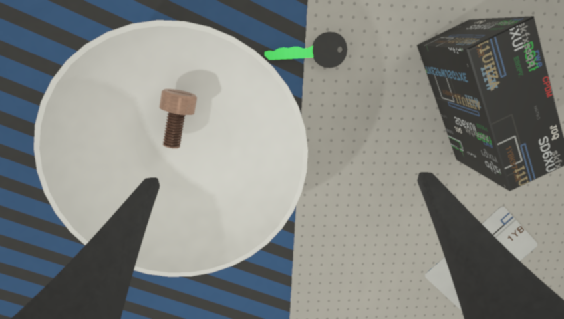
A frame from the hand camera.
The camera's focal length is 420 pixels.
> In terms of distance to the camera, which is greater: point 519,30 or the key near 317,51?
The key near 317,51.
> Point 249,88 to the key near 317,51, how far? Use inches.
2.1 inches.
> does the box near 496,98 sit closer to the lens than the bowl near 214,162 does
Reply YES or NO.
YES.
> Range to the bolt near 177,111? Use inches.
10.3 inches.
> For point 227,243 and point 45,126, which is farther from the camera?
Point 227,243.
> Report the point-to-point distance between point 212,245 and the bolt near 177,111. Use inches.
3.8 inches.
